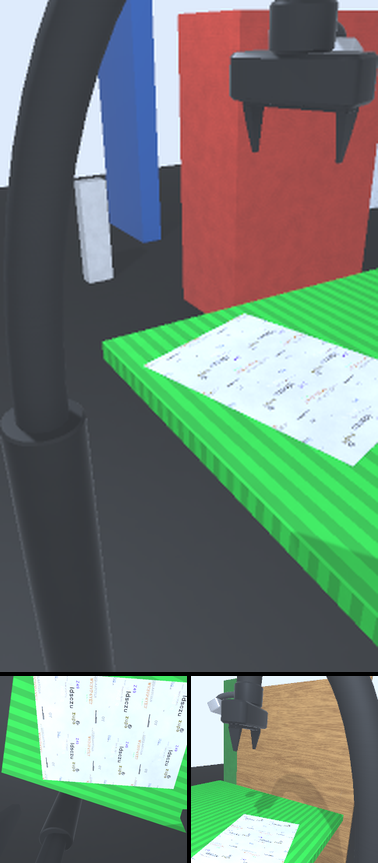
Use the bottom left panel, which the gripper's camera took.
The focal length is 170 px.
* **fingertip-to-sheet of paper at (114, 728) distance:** 26 centimeters.
